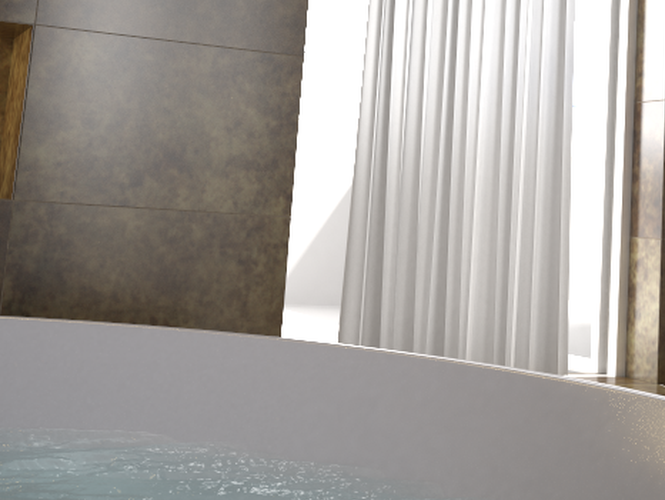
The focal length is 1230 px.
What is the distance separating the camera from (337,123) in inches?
215

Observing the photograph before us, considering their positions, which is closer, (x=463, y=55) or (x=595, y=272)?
(x=463, y=55)

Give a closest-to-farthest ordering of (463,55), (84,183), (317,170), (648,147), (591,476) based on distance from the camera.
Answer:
(591,476) < (84,183) < (463,55) < (648,147) < (317,170)

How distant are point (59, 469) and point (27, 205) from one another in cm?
123

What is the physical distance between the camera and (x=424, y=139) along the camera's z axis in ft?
9.32

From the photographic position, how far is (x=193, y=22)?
2.67 metres

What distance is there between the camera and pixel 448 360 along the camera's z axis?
4.98 ft

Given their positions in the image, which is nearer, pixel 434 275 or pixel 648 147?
pixel 434 275

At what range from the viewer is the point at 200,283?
107 inches

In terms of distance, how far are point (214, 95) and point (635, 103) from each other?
121cm

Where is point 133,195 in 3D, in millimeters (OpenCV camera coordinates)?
(-414, -120, 2653)

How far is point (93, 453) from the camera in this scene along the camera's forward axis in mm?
1481

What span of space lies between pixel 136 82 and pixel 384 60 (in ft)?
1.82

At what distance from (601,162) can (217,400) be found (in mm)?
1952

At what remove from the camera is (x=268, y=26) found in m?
2.74

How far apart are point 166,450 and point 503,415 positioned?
1.30ft

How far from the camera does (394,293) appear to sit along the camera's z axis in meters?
2.82

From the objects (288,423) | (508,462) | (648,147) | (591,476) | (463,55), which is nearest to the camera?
(591,476)

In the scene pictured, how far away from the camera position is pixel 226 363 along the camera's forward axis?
1.65 metres

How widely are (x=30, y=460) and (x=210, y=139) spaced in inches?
53.2

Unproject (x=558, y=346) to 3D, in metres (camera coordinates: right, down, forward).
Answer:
(0.54, 0.23, 3.04)

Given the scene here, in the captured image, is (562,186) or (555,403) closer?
(555,403)

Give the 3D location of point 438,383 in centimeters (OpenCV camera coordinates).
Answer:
(13, 15, 151)
